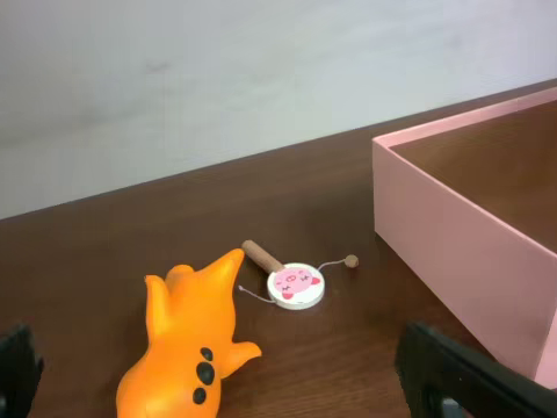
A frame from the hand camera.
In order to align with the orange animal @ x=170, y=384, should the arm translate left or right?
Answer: left
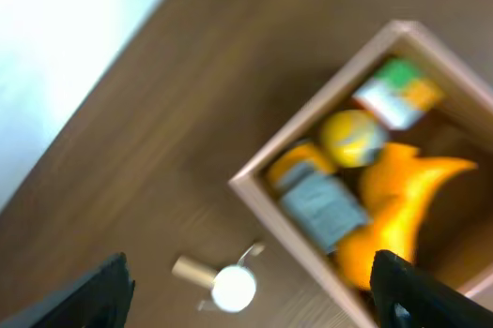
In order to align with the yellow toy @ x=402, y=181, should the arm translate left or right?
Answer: right
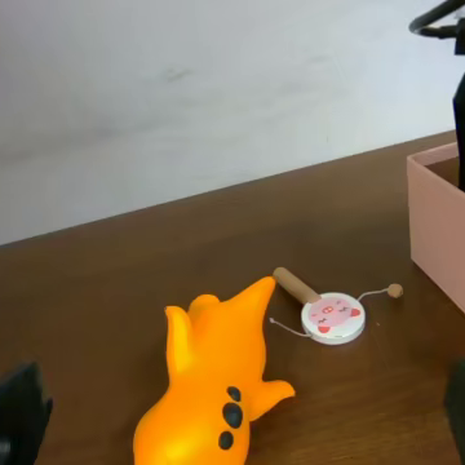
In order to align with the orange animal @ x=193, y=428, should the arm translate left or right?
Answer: left
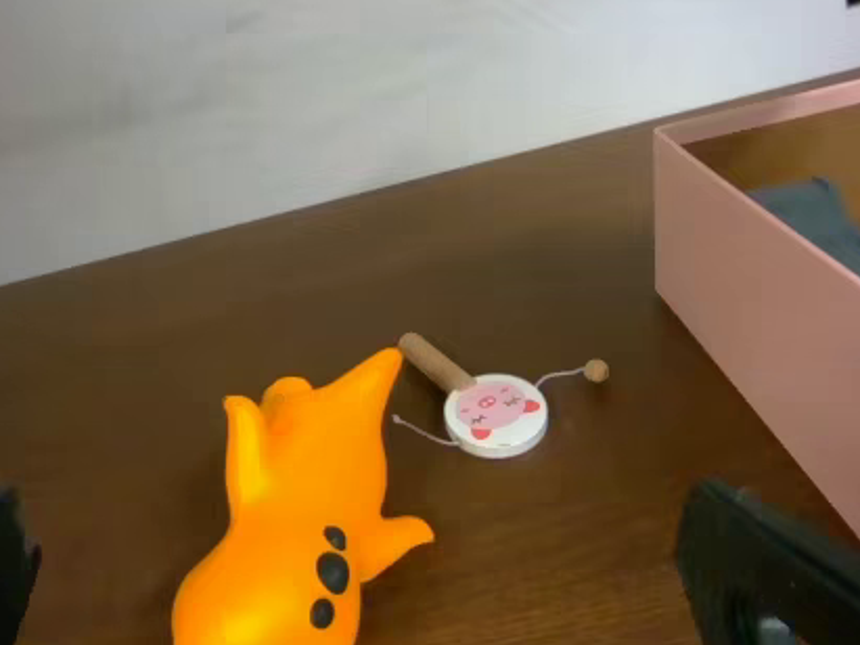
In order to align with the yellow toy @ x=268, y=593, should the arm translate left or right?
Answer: left
